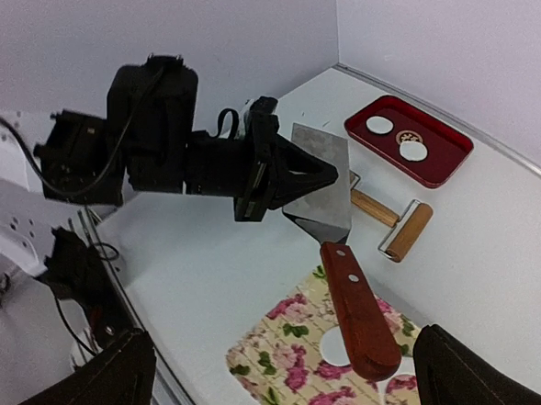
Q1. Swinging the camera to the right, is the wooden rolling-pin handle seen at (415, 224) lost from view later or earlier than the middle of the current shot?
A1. later

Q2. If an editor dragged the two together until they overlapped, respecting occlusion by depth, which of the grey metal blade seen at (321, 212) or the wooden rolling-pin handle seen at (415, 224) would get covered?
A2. the wooden rolling-pin handle

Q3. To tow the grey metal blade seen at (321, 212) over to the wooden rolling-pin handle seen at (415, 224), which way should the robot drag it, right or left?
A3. right

